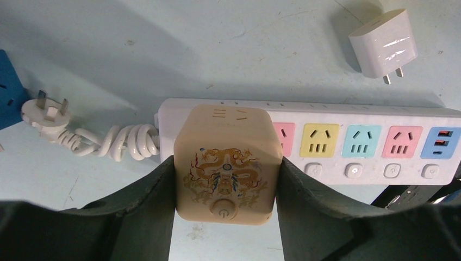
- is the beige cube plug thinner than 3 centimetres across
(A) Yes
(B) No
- B
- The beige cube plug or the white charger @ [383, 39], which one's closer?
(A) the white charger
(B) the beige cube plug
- B
